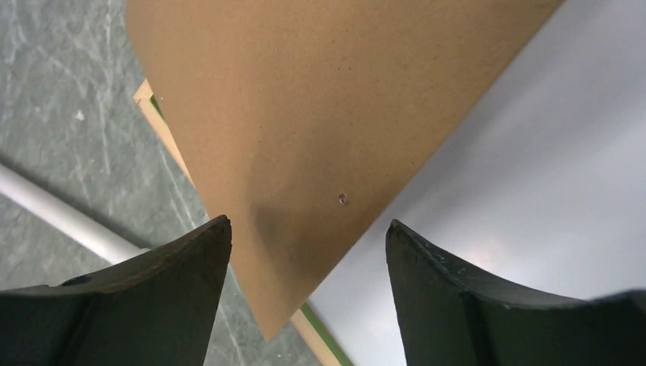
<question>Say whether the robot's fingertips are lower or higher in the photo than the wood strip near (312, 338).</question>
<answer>higher</answer>
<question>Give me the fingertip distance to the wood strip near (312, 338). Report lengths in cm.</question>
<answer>15.2</answer>
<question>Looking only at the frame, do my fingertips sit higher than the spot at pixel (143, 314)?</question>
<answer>yes</answer>
